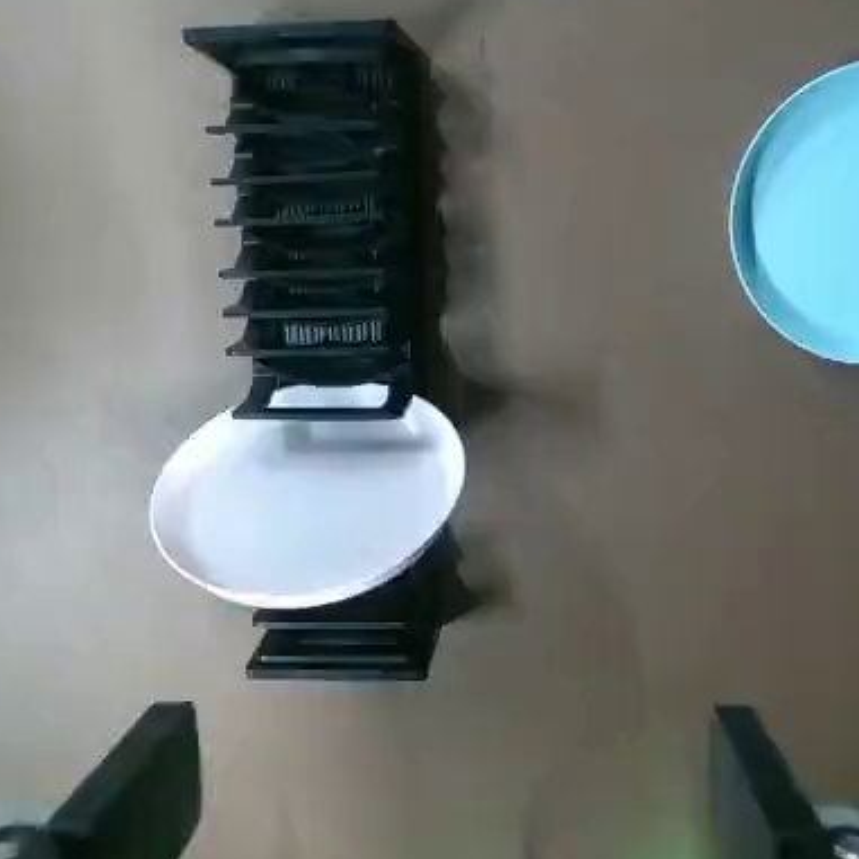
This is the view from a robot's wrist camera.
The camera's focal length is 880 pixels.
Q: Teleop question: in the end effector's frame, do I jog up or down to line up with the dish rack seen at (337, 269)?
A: up
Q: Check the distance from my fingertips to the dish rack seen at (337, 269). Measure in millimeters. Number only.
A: 421
